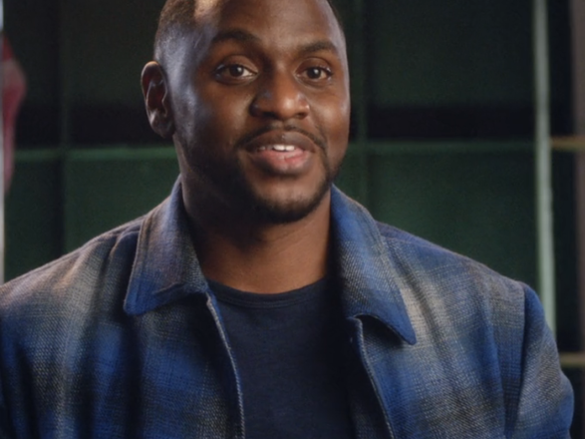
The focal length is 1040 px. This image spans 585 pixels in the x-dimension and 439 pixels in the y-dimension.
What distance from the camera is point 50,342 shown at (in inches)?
44.8

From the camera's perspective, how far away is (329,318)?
119 centimetres

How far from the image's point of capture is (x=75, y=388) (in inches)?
44.1

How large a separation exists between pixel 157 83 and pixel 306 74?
208mm

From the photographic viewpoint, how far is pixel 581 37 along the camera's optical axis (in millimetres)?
3335

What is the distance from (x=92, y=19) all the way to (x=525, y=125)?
1469 millimetres

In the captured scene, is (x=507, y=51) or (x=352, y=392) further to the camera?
(x=507, y=51)

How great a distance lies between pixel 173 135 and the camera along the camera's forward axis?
4.02 feet

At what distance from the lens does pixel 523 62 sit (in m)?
3.43

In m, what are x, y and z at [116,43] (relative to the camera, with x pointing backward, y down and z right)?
(-3.40, -0.58, -0.58)

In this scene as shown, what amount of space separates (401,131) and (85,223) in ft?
3.56

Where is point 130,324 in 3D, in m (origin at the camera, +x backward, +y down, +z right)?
(-1.17, 0.12, -0.18)

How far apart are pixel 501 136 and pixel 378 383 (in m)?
2.42

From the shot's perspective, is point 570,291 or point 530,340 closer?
point 530,340

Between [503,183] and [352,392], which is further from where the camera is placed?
[503,183]

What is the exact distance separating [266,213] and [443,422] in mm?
308

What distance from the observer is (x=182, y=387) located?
44.6 inches

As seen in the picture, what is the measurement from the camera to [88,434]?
111 centimetres

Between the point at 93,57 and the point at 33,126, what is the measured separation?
0.30m

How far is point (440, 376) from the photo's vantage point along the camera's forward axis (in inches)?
46.4

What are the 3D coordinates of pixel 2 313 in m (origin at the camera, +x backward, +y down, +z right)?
(-1.16, 0.11, -0.33)
